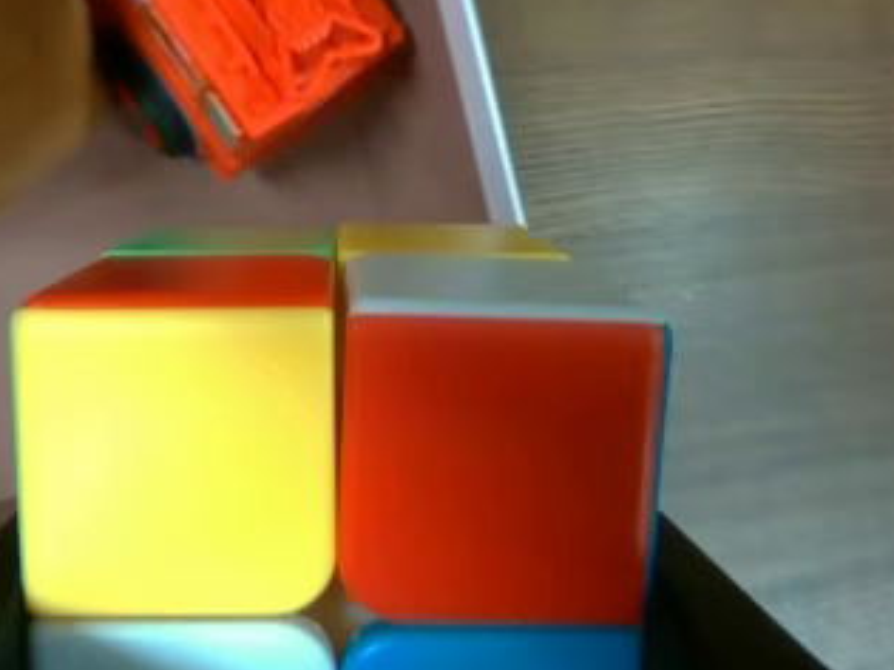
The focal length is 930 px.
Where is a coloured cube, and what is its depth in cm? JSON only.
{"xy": [500, 370], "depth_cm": 7.2}
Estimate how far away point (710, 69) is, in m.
0.310
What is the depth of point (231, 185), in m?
0.264
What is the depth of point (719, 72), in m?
0.311
